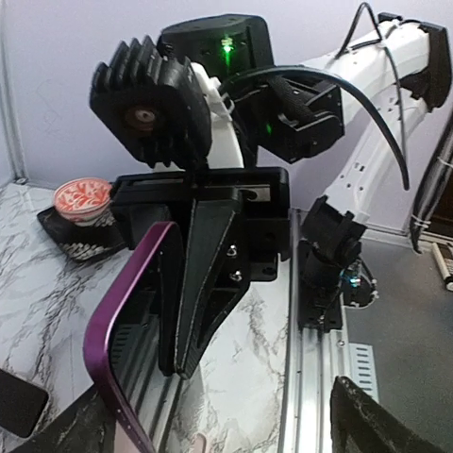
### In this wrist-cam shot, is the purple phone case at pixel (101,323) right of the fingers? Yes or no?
no

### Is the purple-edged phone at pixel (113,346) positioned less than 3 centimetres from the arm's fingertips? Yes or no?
no

